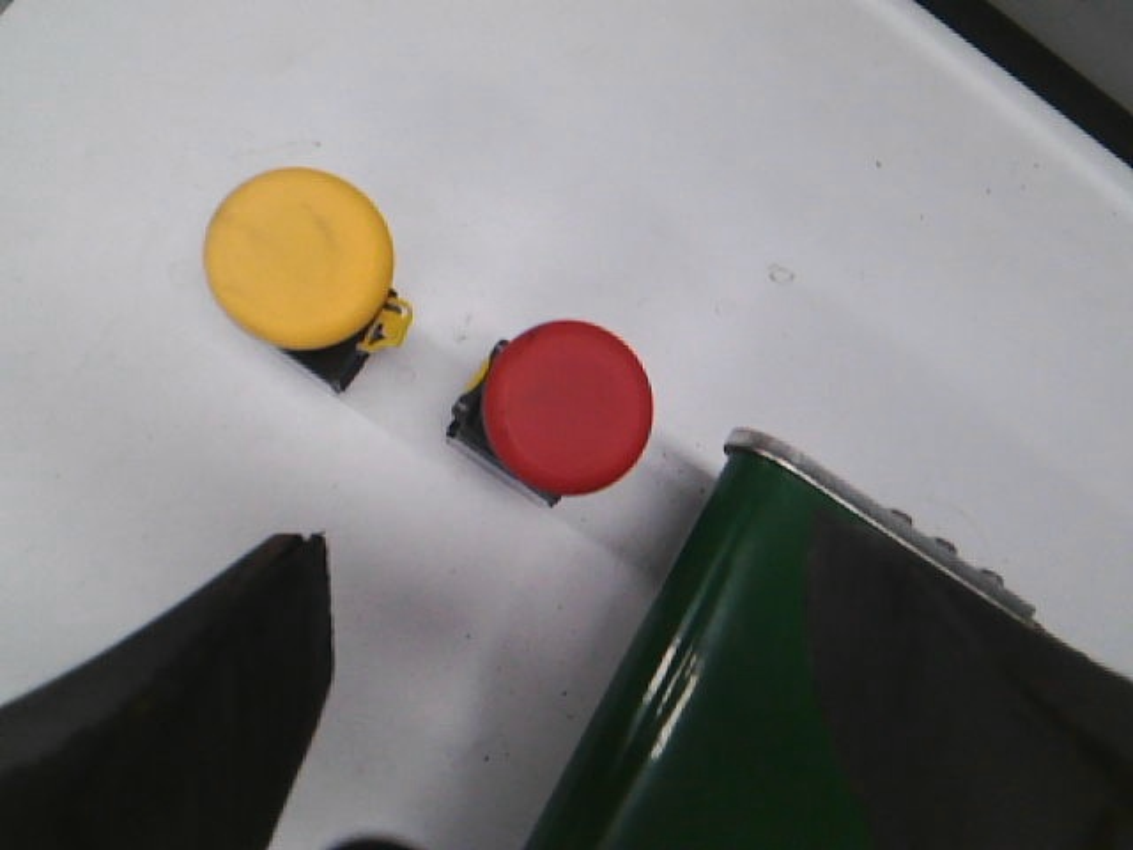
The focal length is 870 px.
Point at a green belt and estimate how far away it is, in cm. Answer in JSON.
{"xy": [744, 710], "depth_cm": 19.6}
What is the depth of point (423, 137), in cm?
27.2
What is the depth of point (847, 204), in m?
0.302
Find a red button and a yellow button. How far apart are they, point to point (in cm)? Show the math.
Red button: at (567, 404), depth ≈ 19.3 cm
Yellow button: at (298, 257), depth ≈ 18.5 cm
Offset across the image ≈ 6.5 cm
Depth offset = 19.3 − 18.5 = 0.8 cm
Distance = √(offset across the image² + depth offset²) = √(6.5² + 0.8²) = 6.5 cm
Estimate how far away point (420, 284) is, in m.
0.265
